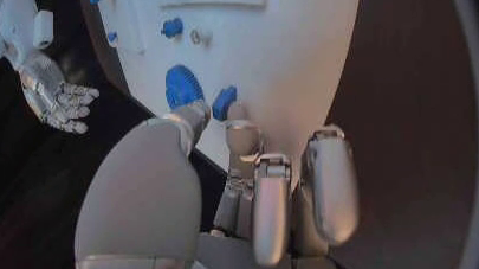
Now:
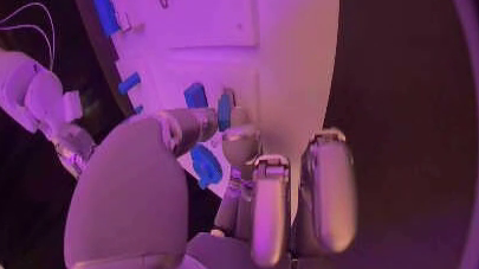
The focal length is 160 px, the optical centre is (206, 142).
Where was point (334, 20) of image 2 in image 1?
moved
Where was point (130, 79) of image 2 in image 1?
out of view
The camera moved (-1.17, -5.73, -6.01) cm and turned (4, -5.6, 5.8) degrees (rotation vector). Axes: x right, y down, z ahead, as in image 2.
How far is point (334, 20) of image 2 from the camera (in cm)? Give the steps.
Match in image 1: it moved, so can't triangulate
Depth ~ 5.9 cm
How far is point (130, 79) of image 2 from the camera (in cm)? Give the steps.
Match in image 1: out of view, so can't triangulate
Depth ~ 23.4 cm
